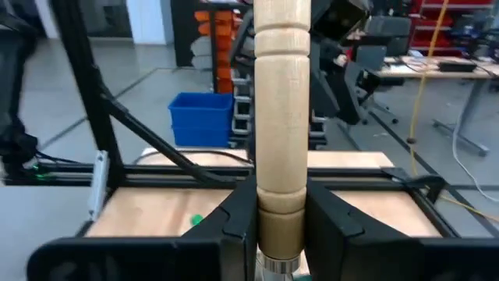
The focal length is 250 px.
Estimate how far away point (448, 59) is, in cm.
221.3
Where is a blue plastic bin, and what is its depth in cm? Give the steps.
Position in the image: (199, 109)
Edge pixels: (169, 109), (230, 112)
Span in pixels = √((230 - 169)² + (112 - 109)²) = 61 px
True span ≈ 53.2 cm
Depth = focal length · true span / span in pixels = 250 · 53.2 / 61 = 218.0 cm
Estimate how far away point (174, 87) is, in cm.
370.1
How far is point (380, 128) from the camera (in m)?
2.812
